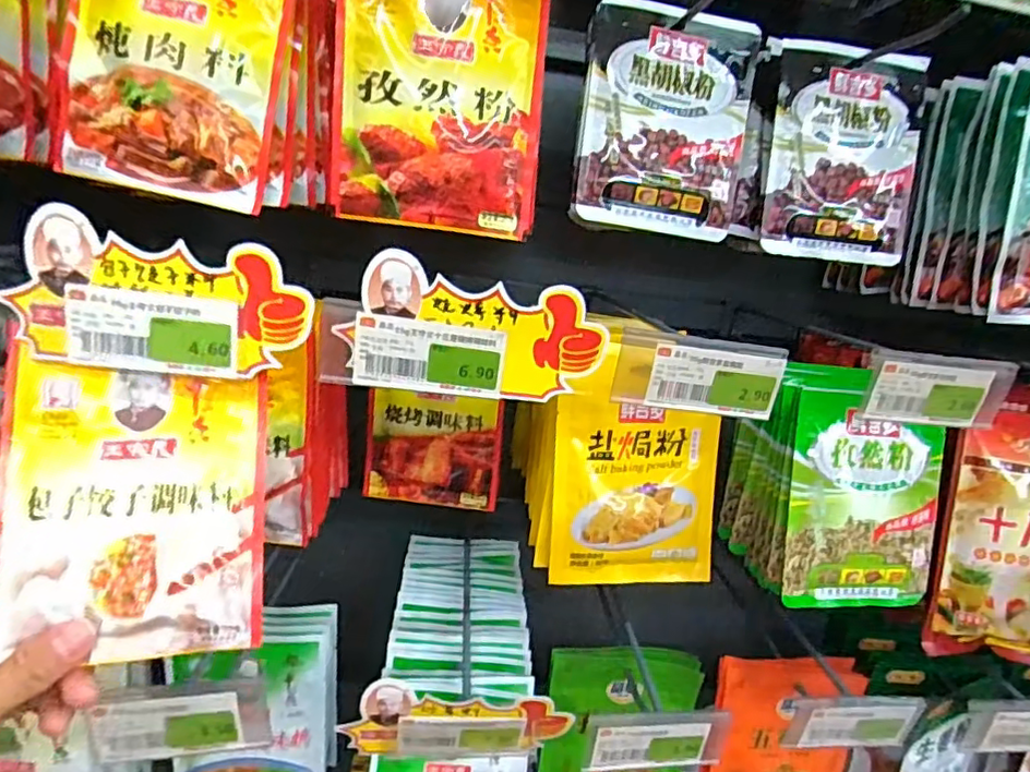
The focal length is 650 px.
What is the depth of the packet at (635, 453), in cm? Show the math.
Edges: (615, 342), (615, 584)
Actual size ≈ 18.4 cm
Size in pixels = 584 - 342 = 242 px
Depth = focal length * actual size / size in pixels = 650 * 18.4 / 242 = 49.4 cm
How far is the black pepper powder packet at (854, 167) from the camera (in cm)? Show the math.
Edges: (857, 46), (829, 260)
Actual size ≈ 17.0 cm
Size in pixels = sqrt((857 - 829)^2 + (260 - 46)^2) = 216 px
Depth = focal length * actual size / size in pixels = 650 * 17.0 / 216 = 51.2 cm
